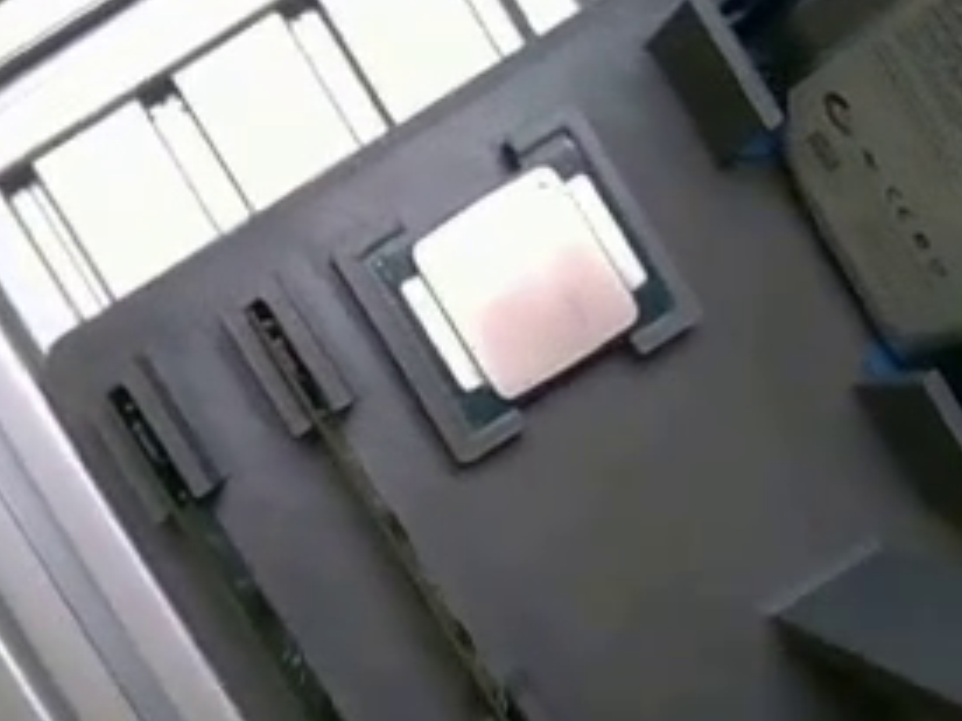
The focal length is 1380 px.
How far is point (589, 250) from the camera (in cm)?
30.8
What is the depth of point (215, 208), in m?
0.34
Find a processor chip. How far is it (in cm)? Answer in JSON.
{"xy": [526, 285], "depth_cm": 30.9}
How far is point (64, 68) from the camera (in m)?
0.34
